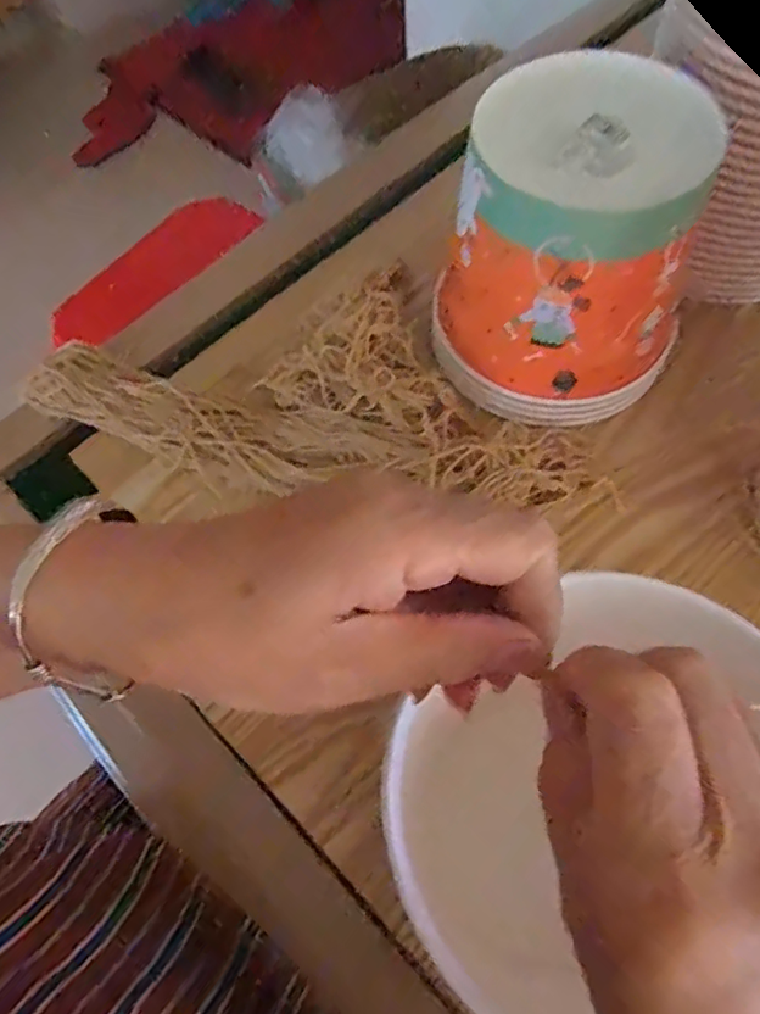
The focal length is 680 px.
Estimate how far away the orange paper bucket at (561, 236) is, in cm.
41.1
